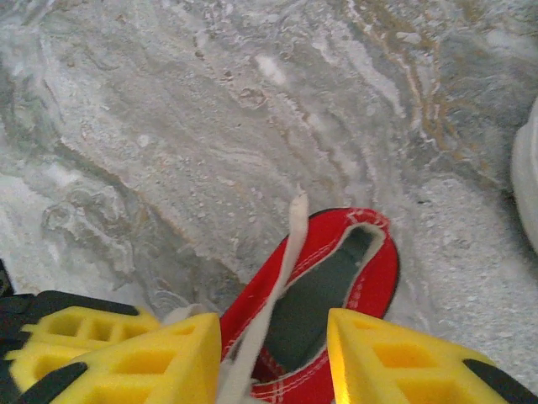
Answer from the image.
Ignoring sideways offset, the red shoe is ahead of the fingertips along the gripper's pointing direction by 5 centimeters.
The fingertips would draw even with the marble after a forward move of 19 centimeters.
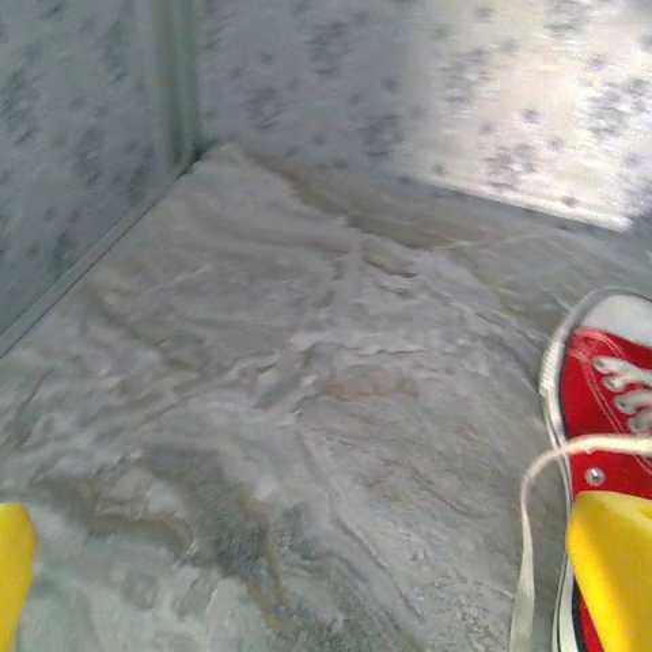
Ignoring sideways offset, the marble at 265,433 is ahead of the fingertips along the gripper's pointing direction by 18 centimeters.
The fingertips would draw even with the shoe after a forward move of 18 centimeters.
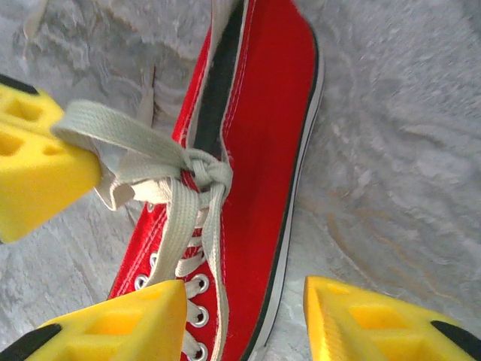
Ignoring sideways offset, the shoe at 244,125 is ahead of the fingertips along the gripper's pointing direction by 7 centimeters.
